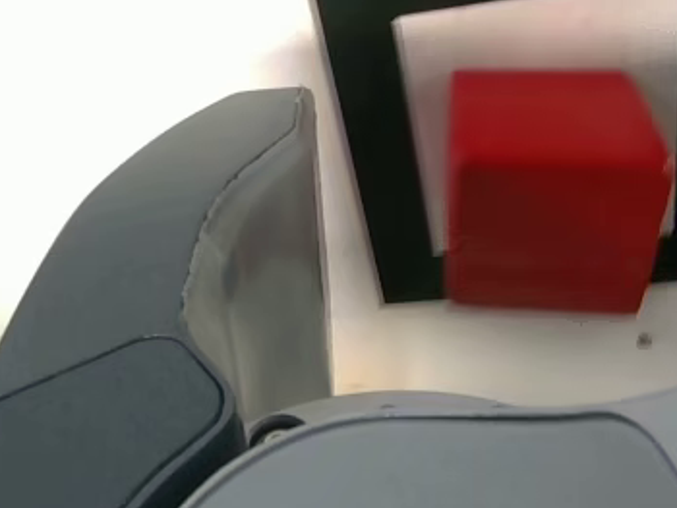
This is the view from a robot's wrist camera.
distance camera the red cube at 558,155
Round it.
15cm.
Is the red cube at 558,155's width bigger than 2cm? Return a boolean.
True
